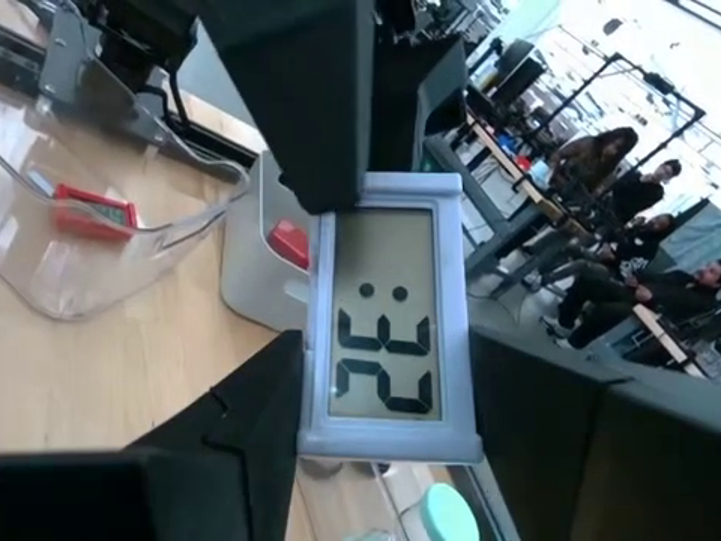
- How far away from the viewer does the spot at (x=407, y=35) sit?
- 0.16 m.
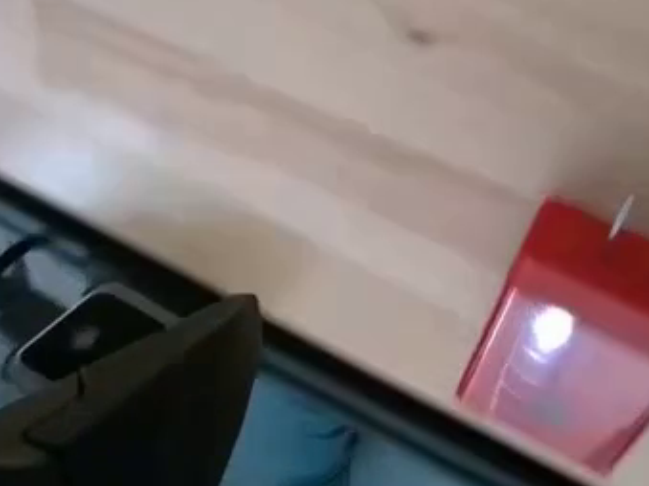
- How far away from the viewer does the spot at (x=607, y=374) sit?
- 0.13 m.
